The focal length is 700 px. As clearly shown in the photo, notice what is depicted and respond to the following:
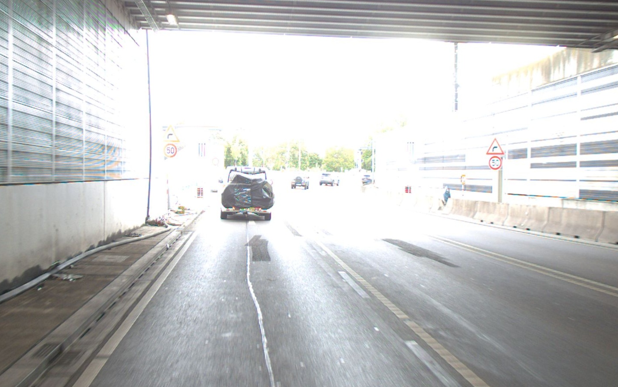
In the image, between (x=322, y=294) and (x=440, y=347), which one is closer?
(x=440, y=347)

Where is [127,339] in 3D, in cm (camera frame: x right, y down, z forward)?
(-174, 133, 663)

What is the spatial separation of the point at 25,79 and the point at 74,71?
8.66ft

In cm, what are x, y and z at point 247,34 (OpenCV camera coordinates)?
(-172, -423, 1938)

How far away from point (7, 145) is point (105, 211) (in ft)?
19.5

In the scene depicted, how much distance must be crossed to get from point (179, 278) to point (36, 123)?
3.01 m

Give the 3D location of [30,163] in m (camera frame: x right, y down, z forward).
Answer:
(-3.82, -0.40, 9.43)

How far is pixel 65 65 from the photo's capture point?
11229 millimetres

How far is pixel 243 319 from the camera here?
7.71 m

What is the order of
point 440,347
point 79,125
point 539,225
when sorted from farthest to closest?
point 539,225 → point 79,125 → point 440,347

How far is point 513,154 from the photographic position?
29.9 meters

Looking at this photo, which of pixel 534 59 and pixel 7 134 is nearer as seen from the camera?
pixel 7 134

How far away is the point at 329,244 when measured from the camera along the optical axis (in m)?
16.4

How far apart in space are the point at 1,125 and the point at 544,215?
19.5m

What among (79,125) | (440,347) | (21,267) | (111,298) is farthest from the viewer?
(79,125)

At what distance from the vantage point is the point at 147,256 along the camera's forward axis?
1272cm

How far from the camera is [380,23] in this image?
18.1m

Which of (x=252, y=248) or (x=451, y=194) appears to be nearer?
(x=252, y=248)

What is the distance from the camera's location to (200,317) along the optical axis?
765 centimetres

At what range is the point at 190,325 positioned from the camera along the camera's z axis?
24.4 feet

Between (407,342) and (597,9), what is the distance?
12.3 meters

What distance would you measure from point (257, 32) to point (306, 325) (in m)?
13.2

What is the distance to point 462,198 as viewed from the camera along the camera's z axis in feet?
107
